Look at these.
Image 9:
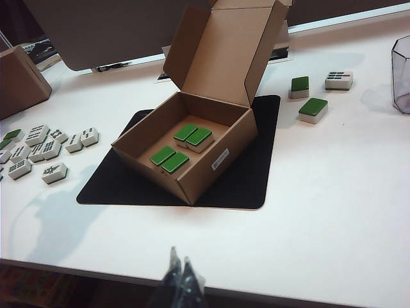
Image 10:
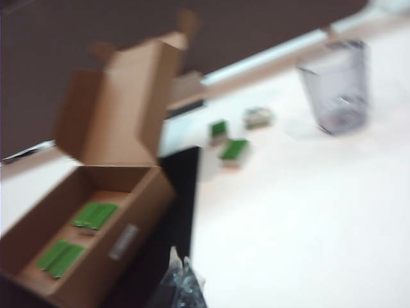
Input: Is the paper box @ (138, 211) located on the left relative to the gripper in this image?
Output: Yes
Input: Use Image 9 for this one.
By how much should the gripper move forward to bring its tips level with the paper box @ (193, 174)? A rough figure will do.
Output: 29 centimetres ahead.
